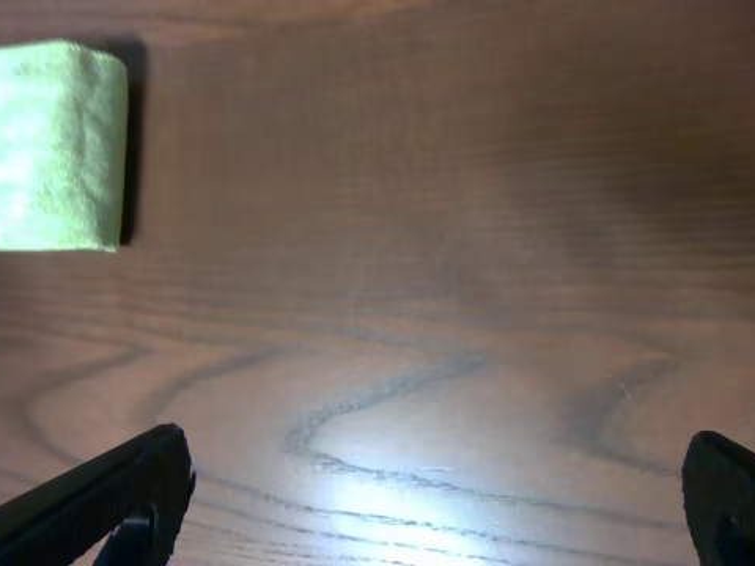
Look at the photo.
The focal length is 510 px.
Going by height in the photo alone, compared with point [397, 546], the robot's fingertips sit higher.
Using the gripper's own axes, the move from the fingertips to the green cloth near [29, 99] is 21.7 centimeters left, 4.7 centimeters up and 21.4 centimeters forward.
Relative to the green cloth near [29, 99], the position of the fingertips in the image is lower.
